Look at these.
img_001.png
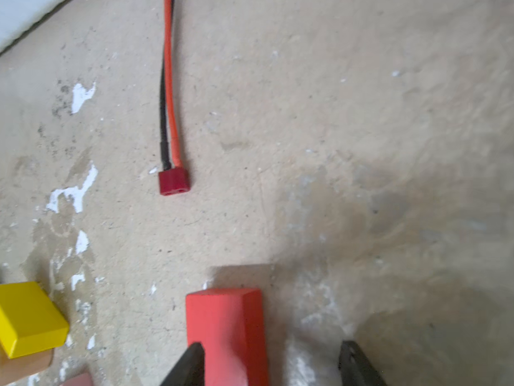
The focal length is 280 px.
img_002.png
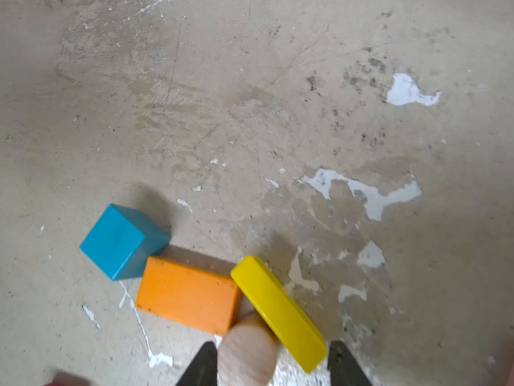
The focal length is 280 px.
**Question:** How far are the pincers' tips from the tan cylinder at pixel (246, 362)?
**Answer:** It's 4.9 cm.

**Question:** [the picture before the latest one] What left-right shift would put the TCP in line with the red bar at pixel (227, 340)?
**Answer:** It comes to 1.5 cm to the left.

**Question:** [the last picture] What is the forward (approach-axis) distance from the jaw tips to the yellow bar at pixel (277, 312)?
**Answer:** The yellow bar at pixel (277, 312) is 3.9 cm ahead.

